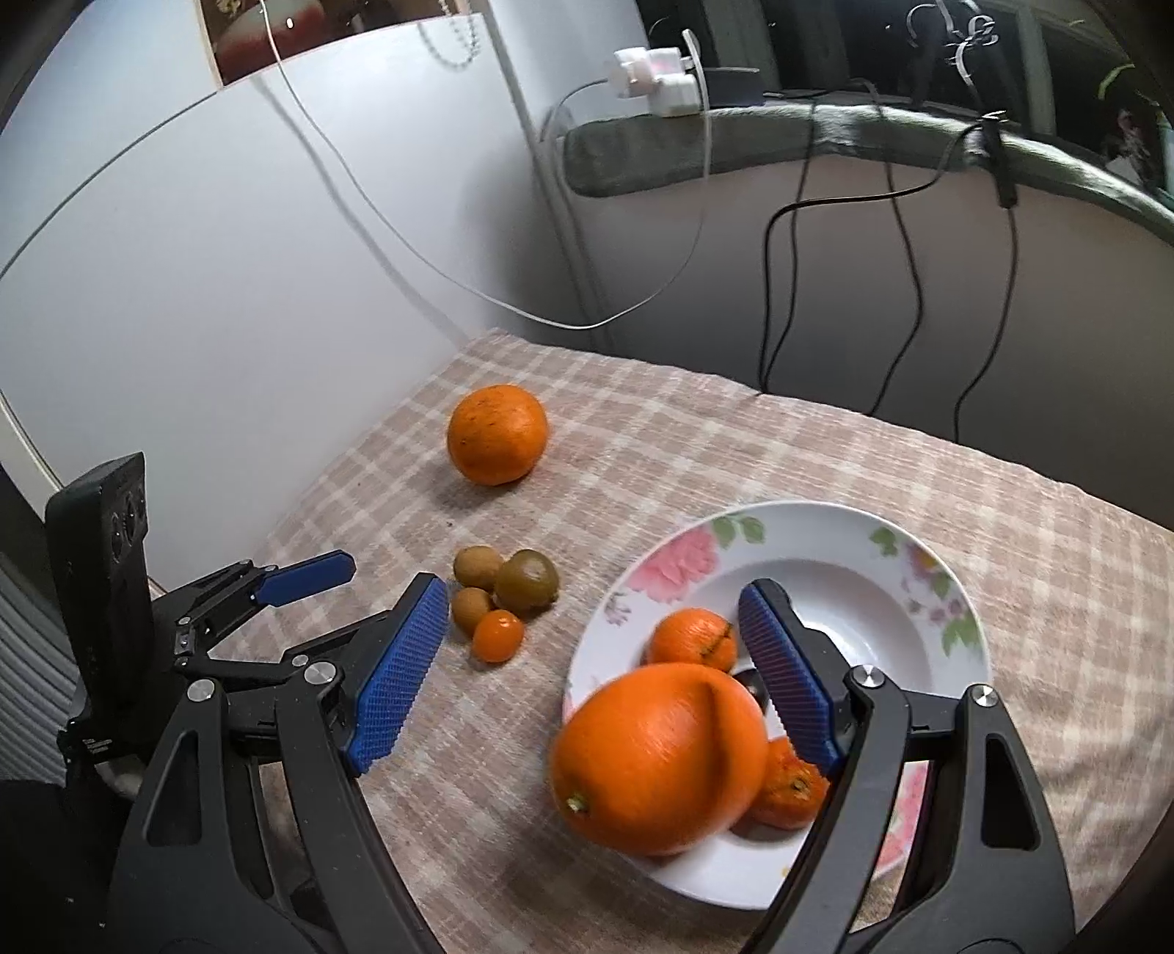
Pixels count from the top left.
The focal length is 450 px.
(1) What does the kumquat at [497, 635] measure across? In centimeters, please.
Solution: That'd be about 2.4 cm.
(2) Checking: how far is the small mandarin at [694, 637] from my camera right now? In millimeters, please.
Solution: It's 165 mm away.
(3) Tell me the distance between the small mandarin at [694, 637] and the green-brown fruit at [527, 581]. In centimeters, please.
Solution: The distance is about 9.5 cm.
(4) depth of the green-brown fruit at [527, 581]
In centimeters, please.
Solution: The green-brown fruit at [527, 581] sits about 22.5 cm away.
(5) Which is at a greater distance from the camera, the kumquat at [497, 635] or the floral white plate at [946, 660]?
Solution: The kumquat is farther.
